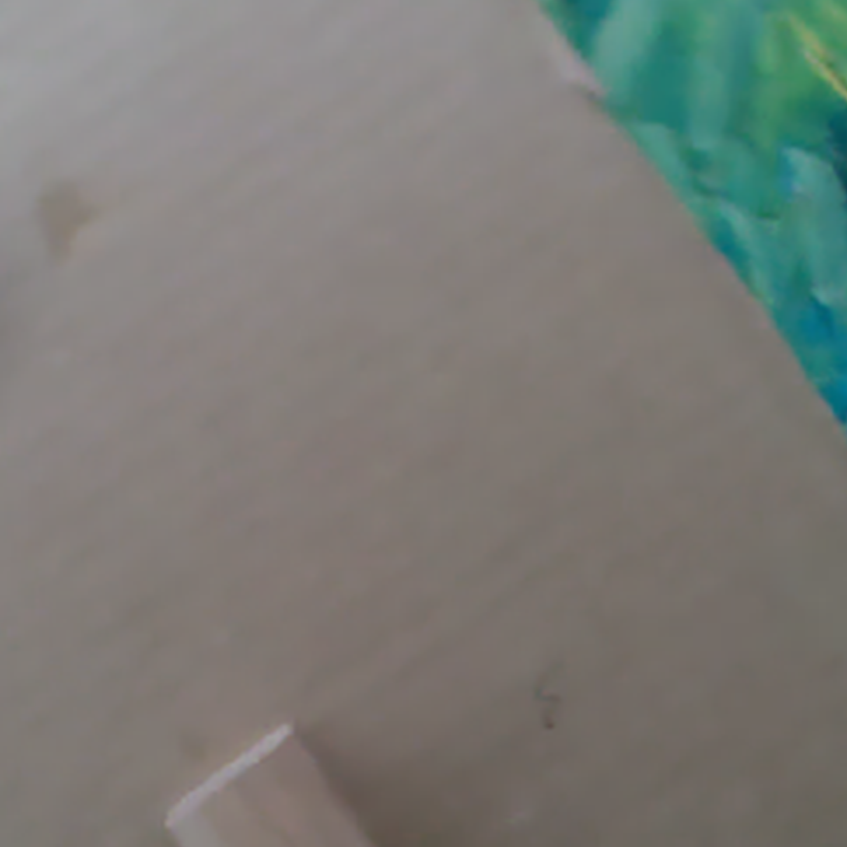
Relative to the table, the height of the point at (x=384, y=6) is 0.0 centimetres.
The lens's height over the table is 31.6 centimetres.
